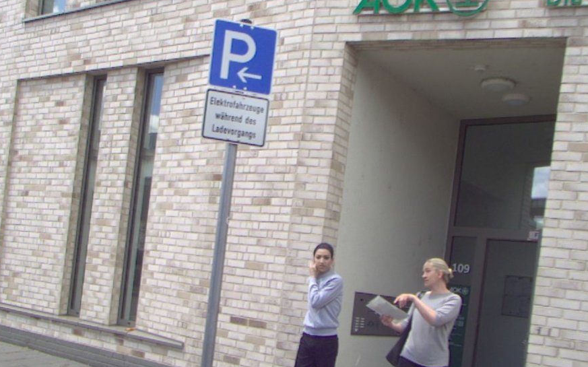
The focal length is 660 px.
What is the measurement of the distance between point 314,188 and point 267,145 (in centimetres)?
259

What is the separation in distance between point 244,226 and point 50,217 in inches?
135

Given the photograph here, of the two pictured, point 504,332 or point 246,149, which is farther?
point 504,332

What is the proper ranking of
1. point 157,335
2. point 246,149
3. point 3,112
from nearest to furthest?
1. point 246,149
2. point 157,335
3. point 3,112

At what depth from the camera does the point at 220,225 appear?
24.2 feet

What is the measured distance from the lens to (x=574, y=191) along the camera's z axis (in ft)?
20.1

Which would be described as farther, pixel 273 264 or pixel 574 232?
pixel 273 264

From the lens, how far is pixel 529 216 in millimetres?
11515

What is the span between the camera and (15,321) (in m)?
9.12

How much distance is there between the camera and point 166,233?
26.0 ft

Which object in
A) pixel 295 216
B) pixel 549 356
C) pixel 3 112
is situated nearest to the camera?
pixel 549 356

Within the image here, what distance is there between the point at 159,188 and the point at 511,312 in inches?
257

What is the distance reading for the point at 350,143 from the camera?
23.4 feet

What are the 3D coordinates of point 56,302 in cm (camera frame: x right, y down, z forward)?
(-326, 155, 878)

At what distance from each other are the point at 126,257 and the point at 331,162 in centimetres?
315

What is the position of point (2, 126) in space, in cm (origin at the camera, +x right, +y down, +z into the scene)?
(-441, -83, 995)

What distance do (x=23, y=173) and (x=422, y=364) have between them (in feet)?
22.3

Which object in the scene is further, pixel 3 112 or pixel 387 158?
pixel 3 112

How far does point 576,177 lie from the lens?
241 inches

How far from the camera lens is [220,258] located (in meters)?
7.33

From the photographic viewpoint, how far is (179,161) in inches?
314

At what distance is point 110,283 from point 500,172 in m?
6.32

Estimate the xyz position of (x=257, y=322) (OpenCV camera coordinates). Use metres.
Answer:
(-0.39, 1.40, 6.89)
